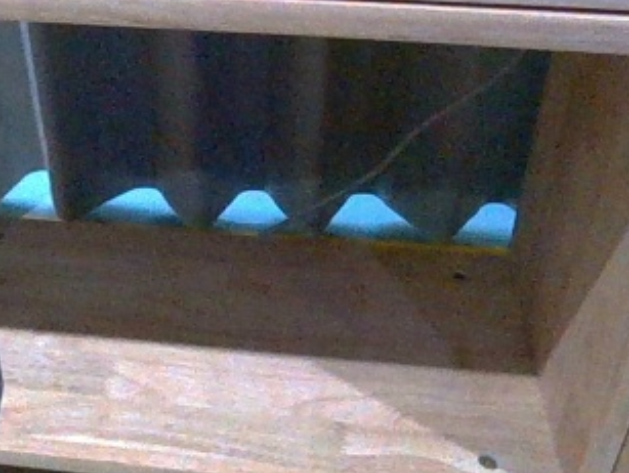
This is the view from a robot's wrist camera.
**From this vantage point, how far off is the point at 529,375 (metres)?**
0.670 metres from the camera.

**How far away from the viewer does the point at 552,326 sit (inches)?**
About 24.8 inches.

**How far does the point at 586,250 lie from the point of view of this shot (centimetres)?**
55.3 centimetres, roughly.

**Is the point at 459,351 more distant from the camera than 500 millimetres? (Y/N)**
Y

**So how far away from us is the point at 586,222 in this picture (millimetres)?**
Estimated at 556 millimetres.

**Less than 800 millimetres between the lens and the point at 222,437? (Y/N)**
Y

